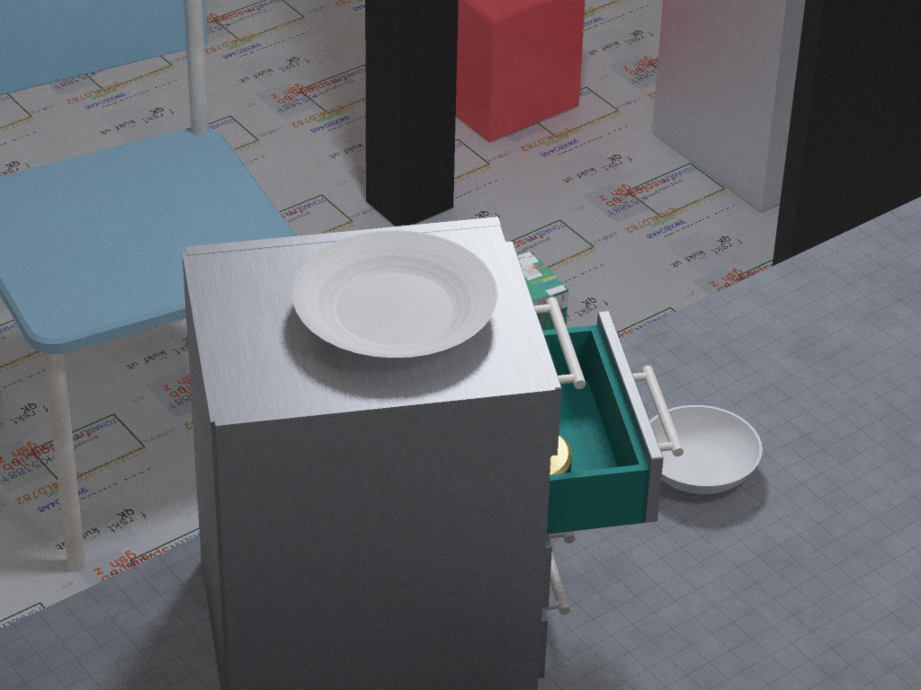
Of the two, the point at column 724, row 440 and the plate @ column 395, row 294, the farther is the point at column 724, row 440.
Looking through the camera, the bowl @ column 709, row 449 is about 284 cm away.
Out of the point at column 526, row 243 and the point at column 438, row 671, the one further from the camera is the point at column 526, row 243.
The point at column 217, row 640 sits 252 cm from the camera.
From the point at column 527, row 658 to the bowl @ column 709, row 449 it is 45 cm.
